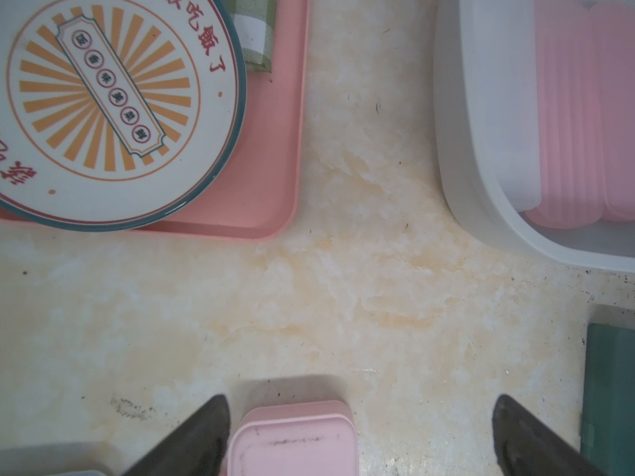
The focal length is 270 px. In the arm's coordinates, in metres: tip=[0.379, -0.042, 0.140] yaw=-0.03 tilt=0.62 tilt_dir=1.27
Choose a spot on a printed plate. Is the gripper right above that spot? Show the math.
Printed plate: at (106, 102)
Spot straight below the gripper: (321, 336)
Offset right in the image ≈ -0.161 m
Offset up in the image ≈ 0.164 m
Image right, in the arm's axes = (cos(yaw), sin(yaw)) = (cos(-0.03), sin(-0.03)) = (1.000, -0.030)
Image up, in the arm's axes = (-sin(yaw), cos(yaw)) = (0.030, 1.000)
Move = offset right × image right + offset up × image up = -0.161 × (1.000, -0.030) + 0.164 × (0.030, 1.000) = (-0.156, 0.169) m
Goal = tip + move = (0.379, -0.042) + (-0.156, 0.169) = (0.223, 0.127) m
Length of the move = √((-0.156)² + 0.169²) = 0.230 m
Lined up (within 0.02 m)? 0.230 ≥ 0.02, so no
